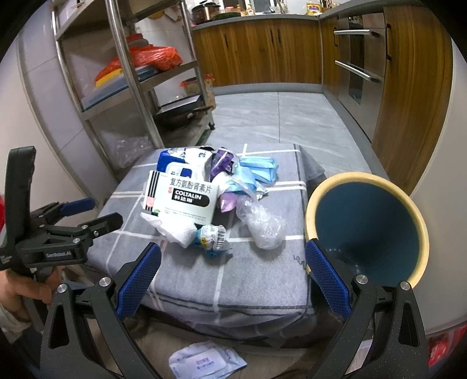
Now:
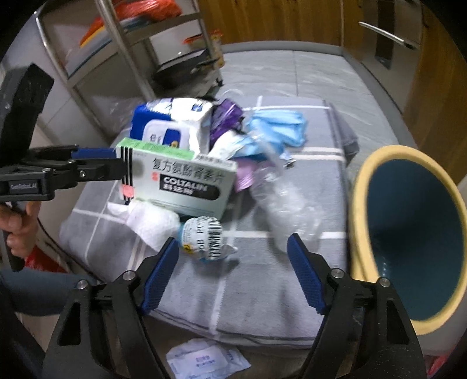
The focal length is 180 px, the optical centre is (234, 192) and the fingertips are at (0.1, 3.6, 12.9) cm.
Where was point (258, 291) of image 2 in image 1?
[246, 275]
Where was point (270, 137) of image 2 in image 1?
[247, 180]
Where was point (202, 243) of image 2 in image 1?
[214, 237]
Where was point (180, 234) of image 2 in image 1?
[199, 232]
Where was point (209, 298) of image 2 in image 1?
[212, 282]
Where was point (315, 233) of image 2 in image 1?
[277, 233]
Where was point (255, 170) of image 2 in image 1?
[237, 200]
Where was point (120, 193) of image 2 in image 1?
[144, 204]
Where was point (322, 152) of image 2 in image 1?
[289, 184]
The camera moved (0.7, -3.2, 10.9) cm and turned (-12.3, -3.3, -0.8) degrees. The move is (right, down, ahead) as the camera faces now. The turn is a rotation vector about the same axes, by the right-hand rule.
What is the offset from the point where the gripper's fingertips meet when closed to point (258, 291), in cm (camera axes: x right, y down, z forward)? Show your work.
In image 1: (246, 275)
Lens distortion: noticeable, but triangulation still works here
Without the rotation = (246, 275) rotated by (12.3, 3.3, 0.8) degrees = (254, 232)
Disparity in y = 232 - 291 = -59 px
Pixels from centre = 232 - 192 = 40 px
Depth = (focal length · move down - pixels from centre · move ahead) / disparity = (180 · (-3.2) - 40 · 10.9) / (-59) = (-576 - 436) / (-59) = -1012 / (-59) = 17.2 cm
Right of the camera ≈ 2.6 cm
Down from the camera ≈ 10.8 cm
Offset = (right, down, depth) - fingertips = (2.6, 10.8, 17.2) - (0.1, 3.6, 12.9) = (2.5, 7.2, 4.3) cm
Would closing now pinch that exact spot? no
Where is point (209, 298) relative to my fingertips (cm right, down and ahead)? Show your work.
In image 1: (212, 282)
Lens distortion: noticeable, but triangulation still works here
Without the rotation = (212, 282) rotated by (12.3, 3.3, 0.8) degrees = (223, 237)
Disparity in y = 237 - 298 = -61 px
Pixels from centre = 237 - 192 = 45 px
Depth = (focal length · move down - pixels from centre · move ahead) / disparity = (180 · (-3.2) - 45 · 10.9) / (-61) = (-576 - 490.5) / (-61) = -1066.5 / (-61) = 17.5 cm
Right of the camera ≈ -2.8 cm
Down from the camera ≈ 11.8 cm
Offset = (right, down, depth) - fingertips = (-2.8, 11.8, 17.5) - (0.1, 3.6, 12.9) = (-2.9, 8.2, 4.6) cm
Would closing now pinch that exact spot? no
